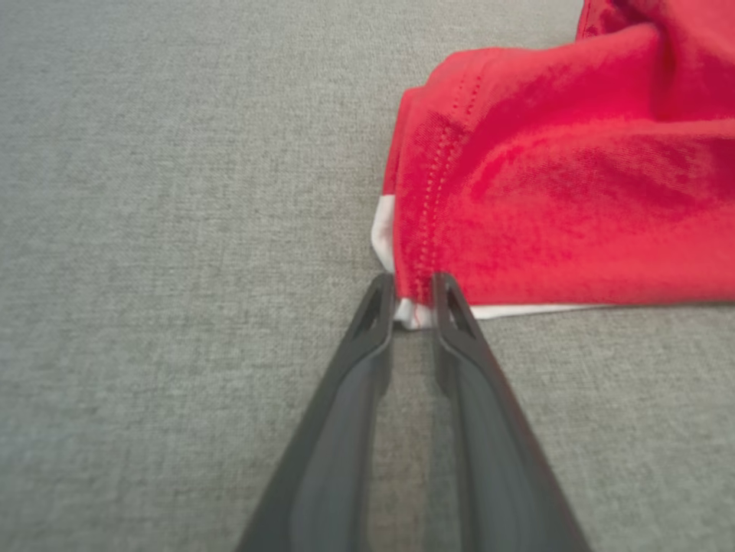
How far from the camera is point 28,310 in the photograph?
0.096 metres

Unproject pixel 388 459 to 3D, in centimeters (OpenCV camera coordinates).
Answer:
(0.5, 3.9, 8.0)

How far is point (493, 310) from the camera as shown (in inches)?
3.81

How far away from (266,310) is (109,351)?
3.6 centimetres

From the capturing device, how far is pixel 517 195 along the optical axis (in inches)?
4.21

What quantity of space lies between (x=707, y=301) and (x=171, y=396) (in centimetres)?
14.6

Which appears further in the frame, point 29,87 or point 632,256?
point 29,87

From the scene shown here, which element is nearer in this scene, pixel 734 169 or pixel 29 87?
pixel 734 169

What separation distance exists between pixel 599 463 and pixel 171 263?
0.116 metres

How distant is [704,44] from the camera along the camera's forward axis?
0.346 feet

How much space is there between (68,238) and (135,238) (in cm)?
1.9

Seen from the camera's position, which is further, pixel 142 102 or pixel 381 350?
pixel 142 102

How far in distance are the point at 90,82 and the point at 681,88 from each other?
21.7 centimetres

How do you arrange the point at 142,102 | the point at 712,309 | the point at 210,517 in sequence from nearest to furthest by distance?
the point at 210,517 < the point at 712,309 < the point at 142,102

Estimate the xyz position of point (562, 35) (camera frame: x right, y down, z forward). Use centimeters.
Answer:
(10.6, -13.1, 18.7)

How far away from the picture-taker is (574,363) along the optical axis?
9.0cm

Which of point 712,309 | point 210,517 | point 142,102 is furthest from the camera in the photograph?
point 142,102

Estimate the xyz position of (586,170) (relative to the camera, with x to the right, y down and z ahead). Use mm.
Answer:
(65, -32, 105)

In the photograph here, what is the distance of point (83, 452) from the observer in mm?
81

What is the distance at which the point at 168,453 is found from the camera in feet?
0.265

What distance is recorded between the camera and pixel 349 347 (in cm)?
7.7

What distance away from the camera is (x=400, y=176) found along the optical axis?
10.4 centimetres

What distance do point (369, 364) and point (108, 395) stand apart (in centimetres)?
6.0
